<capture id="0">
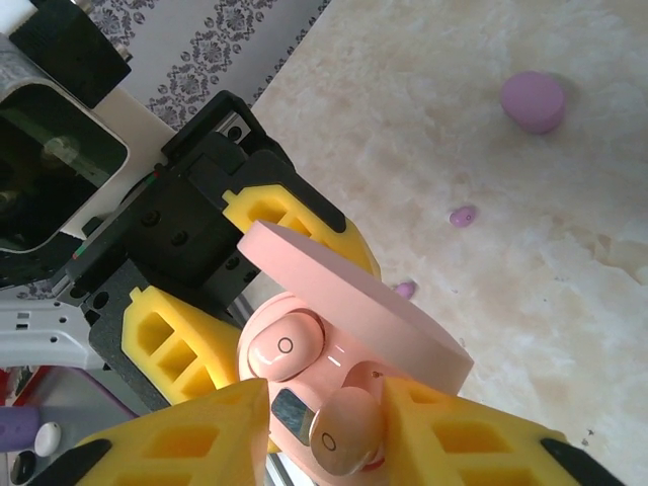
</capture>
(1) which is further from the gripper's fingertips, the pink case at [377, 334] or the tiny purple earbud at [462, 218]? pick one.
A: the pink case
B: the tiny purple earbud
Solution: B
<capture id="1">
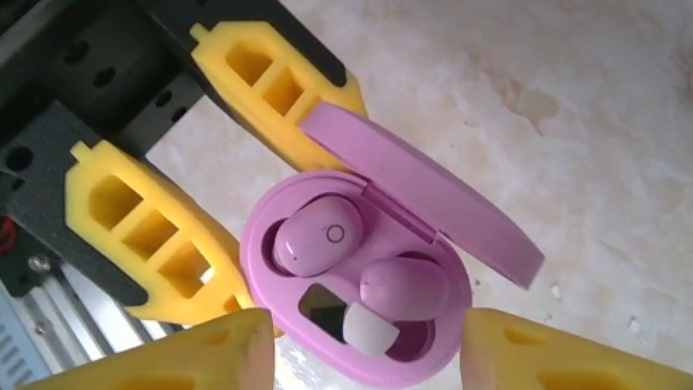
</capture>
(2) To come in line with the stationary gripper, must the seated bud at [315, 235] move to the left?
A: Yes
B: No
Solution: B
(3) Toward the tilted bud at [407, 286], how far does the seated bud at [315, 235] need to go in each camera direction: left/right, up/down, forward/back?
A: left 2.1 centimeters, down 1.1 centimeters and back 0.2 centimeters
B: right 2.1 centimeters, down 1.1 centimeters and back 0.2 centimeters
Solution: B
